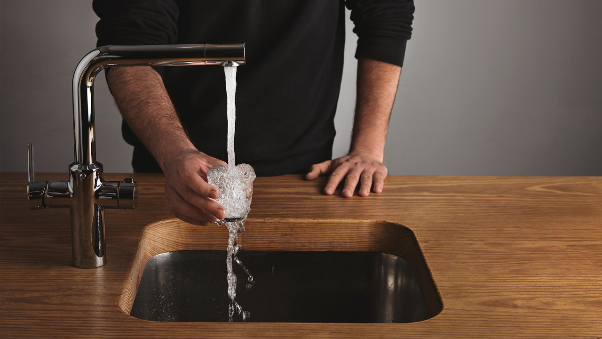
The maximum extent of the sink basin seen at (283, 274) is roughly 18 in.
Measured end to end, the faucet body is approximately 12 in.
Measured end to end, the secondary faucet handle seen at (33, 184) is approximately 3 in.
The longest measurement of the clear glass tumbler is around 3 in.
